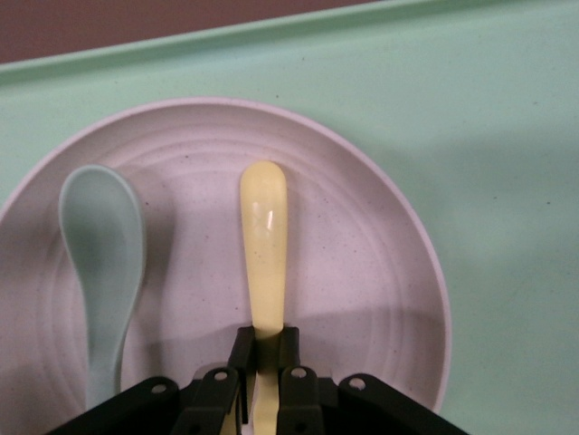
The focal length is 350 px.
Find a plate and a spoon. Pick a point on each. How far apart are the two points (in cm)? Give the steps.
Plate: at (362, 263), depth ≈ 16.2 cm
Spoon: at (102, 263), depth ≈ 15.7 cm
Offset in the image plane ≈ 11.8 cm
Depth offset = 16.2 - 15.7 = 0.5 cm
Total distance = √(offset in the image plane² + depth offset²) = √(11.8² + 0.5²) = 11.8 cm
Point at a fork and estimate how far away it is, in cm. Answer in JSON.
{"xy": [264, 255], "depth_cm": 15.0}
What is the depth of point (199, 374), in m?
0.169
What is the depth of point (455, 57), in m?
0.157
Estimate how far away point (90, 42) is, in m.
0.162
